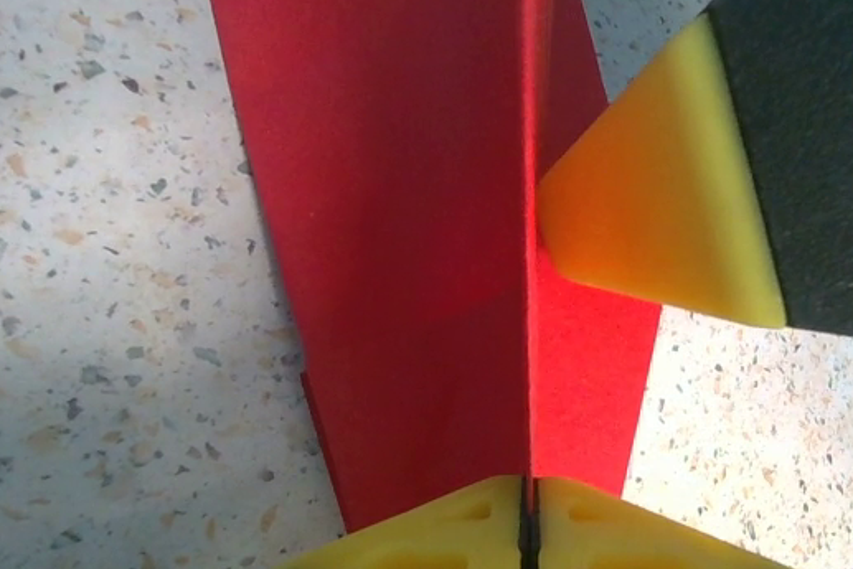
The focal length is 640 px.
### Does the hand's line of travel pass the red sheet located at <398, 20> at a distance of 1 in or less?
no

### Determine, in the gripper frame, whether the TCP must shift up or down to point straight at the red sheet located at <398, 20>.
up

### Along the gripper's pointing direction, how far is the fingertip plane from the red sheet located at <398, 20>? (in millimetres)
~77 mm

